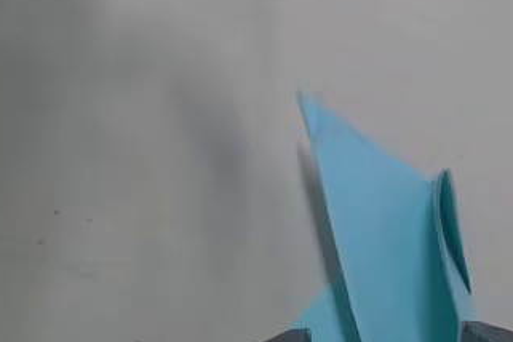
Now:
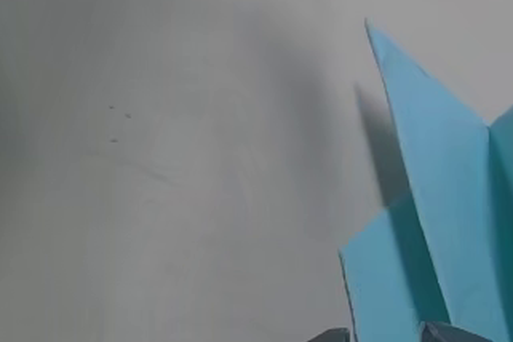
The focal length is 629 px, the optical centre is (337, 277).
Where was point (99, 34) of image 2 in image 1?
[35, 125]
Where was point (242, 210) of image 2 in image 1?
[180, 294]
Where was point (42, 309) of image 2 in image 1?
out of view
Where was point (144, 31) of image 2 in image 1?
[81, 116]
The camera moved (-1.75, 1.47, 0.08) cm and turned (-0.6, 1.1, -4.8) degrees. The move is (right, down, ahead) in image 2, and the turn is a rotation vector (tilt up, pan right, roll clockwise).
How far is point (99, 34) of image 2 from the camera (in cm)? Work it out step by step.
Match in image 1: (35, 125)
Lens distortion: small
With the camera's turn undone = (35, 125) rotated by (0.6, -1.1, 4.8) degrees = (33, 91)
Shift in x = 33 − 99 = -66 px
Pixels from centre = 33 − 337 = -304 px
Depth = (focal length × move right − pixels from centre × move ahead) ÷ shift = (629 × (-1.75) − (-304) × 0.08) ÷ (-66) = (-1100.75 − (-24.32)) ÷ (-66) = -1076.43 ÷ (-66) = 16.3 cm
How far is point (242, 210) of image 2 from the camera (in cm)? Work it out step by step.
Match in image 1: (180, 294)
Lens distortion: small
With the camera's turn undone = (180, 294) rotated by (0.6, -1.1, 4.8) degrees = (167, 274)
Shift in x = 167 − 242 = -75 px
Pixels from centre = 167 − 337 = -170 px
Depth = (focal length × move right − pixels from centre × move ahead) ÷ shift = (629 × (-1.75) − (-170) × 0.08) ÷ (-75) = (-1100.75 − (-13.6)) ÷ (-75) = -1087.15 ÷ (-75) = 14.5 cm
